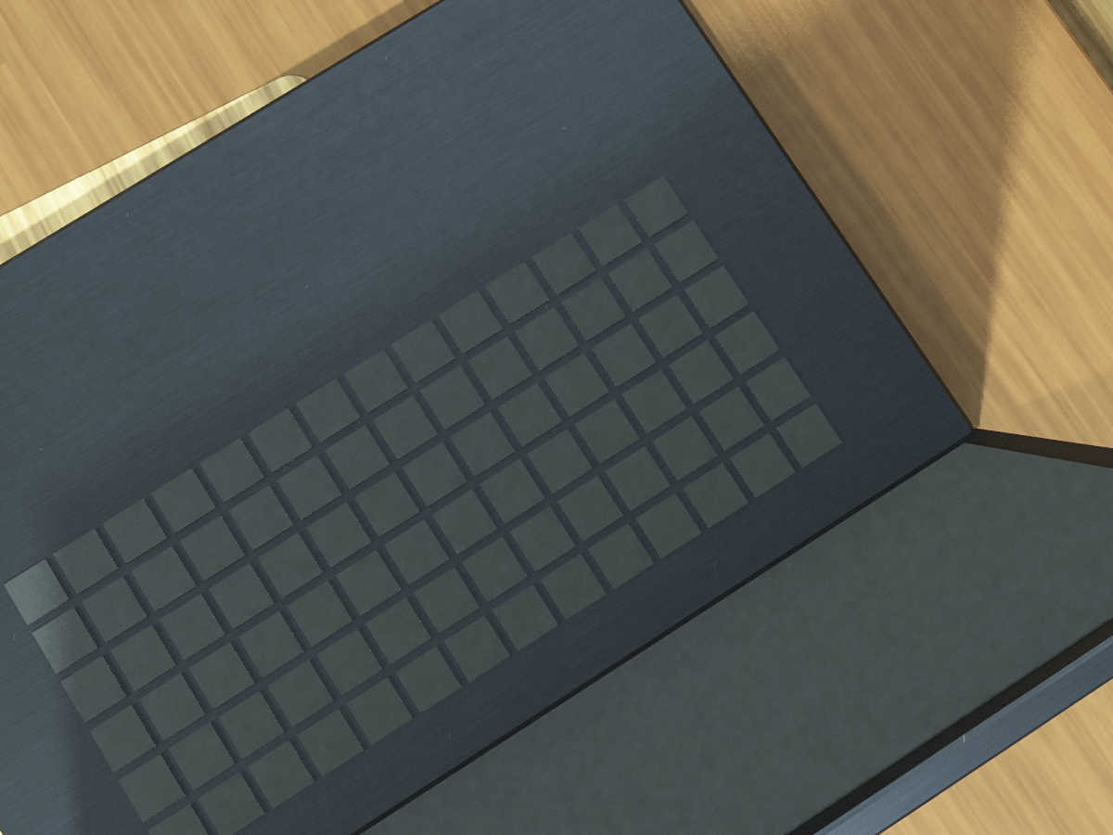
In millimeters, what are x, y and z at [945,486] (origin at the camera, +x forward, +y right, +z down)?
(531, 122, 22)

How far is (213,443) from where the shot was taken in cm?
57.4

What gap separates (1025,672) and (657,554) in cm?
21.2

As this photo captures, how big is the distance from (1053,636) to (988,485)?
134 millimetres

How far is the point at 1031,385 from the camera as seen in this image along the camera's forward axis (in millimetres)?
590

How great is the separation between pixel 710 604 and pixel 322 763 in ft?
0.454

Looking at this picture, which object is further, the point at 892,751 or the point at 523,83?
the point at 523,83

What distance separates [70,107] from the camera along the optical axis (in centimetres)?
60.5

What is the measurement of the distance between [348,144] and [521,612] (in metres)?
0.173

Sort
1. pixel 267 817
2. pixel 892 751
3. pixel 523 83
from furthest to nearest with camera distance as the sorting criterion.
pixel 523 83
pixel 267 817
pixel 892 751

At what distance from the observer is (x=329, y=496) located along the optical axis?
22.45 inches

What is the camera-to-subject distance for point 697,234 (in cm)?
58.4

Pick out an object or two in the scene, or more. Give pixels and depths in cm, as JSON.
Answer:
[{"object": "laptop", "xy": [509, 474], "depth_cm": 57.1}]

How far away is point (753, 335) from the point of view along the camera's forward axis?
0.579m

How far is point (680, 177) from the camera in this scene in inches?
23.17

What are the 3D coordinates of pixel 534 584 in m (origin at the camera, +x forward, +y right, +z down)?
(0.567, -0.007, 0.056)

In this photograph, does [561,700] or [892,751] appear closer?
[892,751]

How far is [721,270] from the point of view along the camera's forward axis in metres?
0.582
